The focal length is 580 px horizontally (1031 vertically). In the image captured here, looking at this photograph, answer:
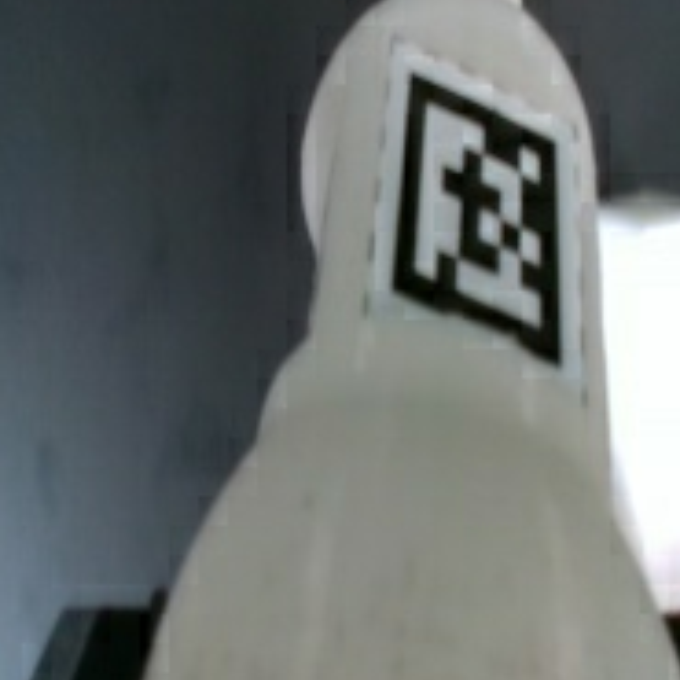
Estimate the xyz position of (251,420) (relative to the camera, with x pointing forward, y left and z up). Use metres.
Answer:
(0.176, 0.027, -0.014)

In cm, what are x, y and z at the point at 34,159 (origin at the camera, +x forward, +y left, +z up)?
(16.0, 8.3, 2.7)

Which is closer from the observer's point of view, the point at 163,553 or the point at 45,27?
the point at 45,27

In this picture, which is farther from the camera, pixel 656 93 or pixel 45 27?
pixel 656 93

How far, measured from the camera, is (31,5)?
0.510ft

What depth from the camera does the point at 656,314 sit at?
0.156m

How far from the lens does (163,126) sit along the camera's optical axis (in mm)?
163

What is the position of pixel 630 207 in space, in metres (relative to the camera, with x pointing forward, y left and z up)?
(0.170, -0.086, 0.022)

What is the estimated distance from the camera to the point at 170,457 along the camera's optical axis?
0.571 ft

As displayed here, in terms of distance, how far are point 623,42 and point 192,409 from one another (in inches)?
5.70

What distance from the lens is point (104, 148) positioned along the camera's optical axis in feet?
0.530

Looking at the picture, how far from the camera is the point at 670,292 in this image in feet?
0.509

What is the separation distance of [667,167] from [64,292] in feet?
0.602

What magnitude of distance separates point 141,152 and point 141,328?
2.8 centimetres

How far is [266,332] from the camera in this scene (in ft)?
0.569

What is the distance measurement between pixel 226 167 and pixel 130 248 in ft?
0.098

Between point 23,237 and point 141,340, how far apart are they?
0.034 metres

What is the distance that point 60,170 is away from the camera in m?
0.161

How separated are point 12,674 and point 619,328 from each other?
0.188m

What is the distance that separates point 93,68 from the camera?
15.9cm
